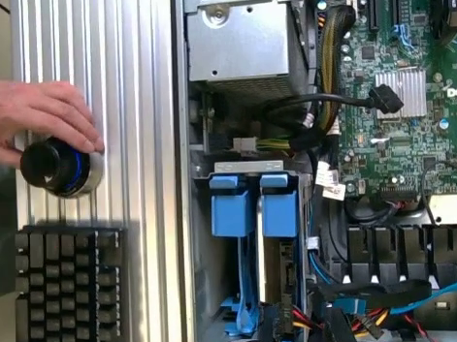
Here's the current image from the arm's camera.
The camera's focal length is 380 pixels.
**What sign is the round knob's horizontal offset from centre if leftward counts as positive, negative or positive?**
positive

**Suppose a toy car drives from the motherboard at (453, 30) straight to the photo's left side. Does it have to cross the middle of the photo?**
yes

